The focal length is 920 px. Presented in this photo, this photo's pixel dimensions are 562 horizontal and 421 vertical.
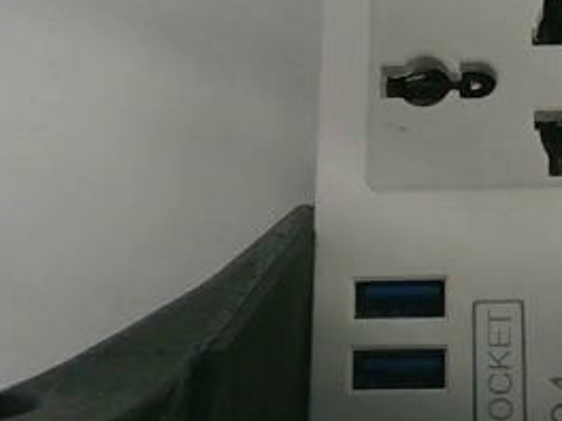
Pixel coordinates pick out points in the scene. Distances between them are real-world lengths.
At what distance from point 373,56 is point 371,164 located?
0.052ft

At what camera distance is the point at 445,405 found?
0.120 metres

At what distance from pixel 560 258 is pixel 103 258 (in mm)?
86

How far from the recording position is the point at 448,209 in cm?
12.4

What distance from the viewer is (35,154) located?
0.593 feet

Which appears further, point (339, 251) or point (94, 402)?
point (339, 251)

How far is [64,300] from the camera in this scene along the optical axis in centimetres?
17.4

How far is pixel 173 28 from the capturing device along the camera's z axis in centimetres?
17.9

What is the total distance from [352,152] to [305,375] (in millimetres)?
30

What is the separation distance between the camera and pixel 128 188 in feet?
0.574

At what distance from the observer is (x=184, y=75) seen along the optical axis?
177mm

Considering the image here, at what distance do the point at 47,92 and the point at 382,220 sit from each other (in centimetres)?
8.3

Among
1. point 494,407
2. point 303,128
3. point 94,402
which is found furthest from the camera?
point 303,128

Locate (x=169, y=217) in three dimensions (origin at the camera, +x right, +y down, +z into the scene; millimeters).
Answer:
(-18, 1, 172)

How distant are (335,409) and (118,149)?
74 millimetres

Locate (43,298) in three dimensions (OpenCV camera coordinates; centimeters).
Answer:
(-3.9, 1.5, 17.5)

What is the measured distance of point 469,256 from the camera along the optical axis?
0.122m

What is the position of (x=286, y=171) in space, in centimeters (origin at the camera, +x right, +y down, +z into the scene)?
(0.2, -0.7, 16.8)

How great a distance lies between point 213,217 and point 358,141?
0.047 metres

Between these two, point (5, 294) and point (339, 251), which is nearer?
point (339, 251)

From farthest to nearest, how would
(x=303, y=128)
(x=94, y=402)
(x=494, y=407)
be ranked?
(x=303, y=128)
(x=494, y=407)
(x=94, y=402)

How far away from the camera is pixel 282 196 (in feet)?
0.548
